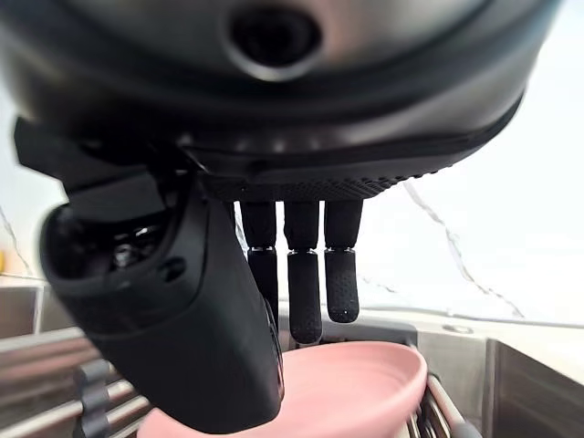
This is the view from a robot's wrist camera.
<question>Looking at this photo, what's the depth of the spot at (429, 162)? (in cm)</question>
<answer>about 6.6 centimetres</answer>
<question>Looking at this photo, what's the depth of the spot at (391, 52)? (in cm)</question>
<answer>about 4.5 centimetres</answer>
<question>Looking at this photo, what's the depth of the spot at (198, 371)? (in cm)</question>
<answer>about 6.0 centimetres</answer>
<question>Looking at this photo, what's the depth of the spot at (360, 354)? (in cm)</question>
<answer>about 23.2 centimetres</answer>
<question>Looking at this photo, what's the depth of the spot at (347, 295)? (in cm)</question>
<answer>about 13.9 centimetres</answer>
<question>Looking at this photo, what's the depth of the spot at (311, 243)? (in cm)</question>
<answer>about 14.3 centimetres</answer>
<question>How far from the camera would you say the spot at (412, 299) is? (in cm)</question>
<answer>about 44.3 centimetres</answer>
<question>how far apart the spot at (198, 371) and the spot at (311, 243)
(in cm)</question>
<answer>about 9.1 centimetres</answer>
